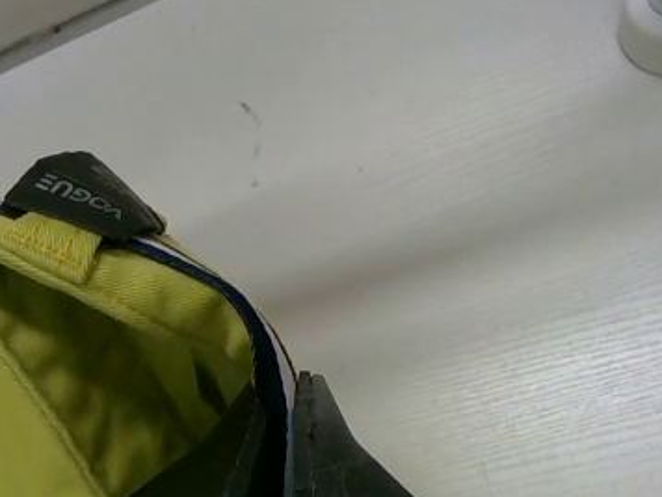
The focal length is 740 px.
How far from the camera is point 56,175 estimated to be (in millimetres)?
120

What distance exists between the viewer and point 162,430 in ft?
0.498

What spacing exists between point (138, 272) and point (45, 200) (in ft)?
0.062

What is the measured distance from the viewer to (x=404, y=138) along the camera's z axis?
0.393 metres

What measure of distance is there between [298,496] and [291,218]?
0.314 metres

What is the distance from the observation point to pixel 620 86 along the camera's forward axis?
0.363 m

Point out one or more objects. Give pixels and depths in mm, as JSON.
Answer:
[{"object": "black label", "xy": [69, 190], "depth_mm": 117}]

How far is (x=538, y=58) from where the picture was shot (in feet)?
1.263

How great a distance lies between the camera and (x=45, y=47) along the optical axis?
537 mm

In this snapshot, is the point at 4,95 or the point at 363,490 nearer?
the point at 363,490

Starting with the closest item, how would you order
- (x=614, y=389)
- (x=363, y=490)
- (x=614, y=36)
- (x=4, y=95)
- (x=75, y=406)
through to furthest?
(x=363, y=490) → (x=75, y=406) → (x=614, y=389) → (x=614, y=36) → (x=4, y=95)

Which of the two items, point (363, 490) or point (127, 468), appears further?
point (127, 468)

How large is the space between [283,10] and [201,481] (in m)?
0.412

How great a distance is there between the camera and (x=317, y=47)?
43.9 centimetres

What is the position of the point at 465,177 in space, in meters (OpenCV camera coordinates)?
(0.067, -0.035, 0.371)

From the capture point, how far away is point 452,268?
13.90 inches

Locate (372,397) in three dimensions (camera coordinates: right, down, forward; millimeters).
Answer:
(19, 69, 340)

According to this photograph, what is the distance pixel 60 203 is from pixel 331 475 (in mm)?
60
